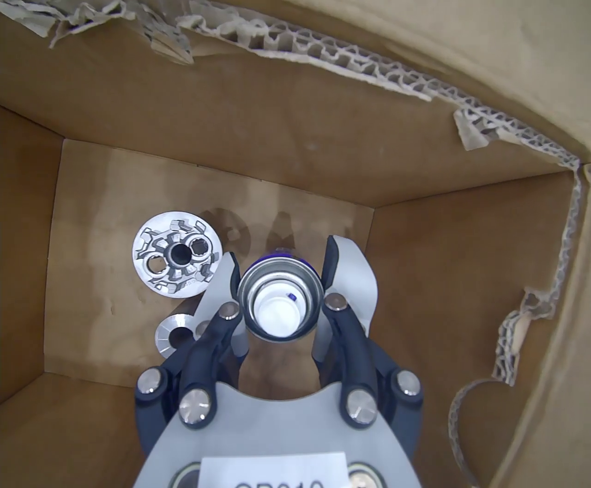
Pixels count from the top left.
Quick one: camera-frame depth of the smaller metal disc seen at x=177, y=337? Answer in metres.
0.165 m.
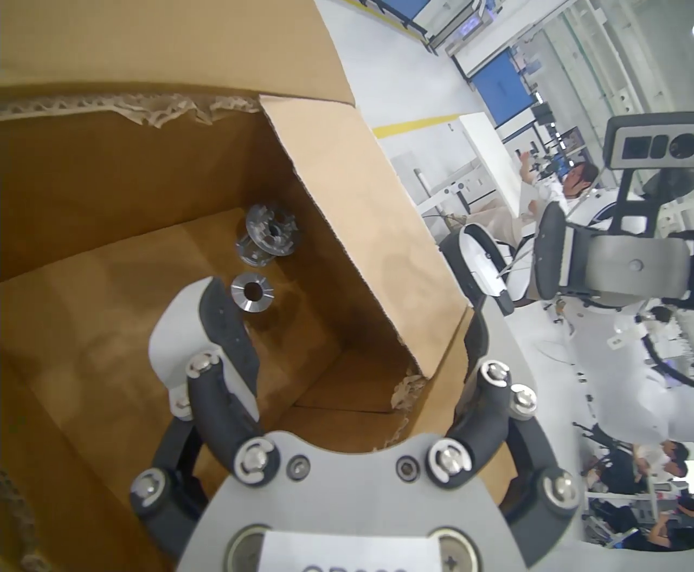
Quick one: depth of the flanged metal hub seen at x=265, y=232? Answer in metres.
0.251 m.
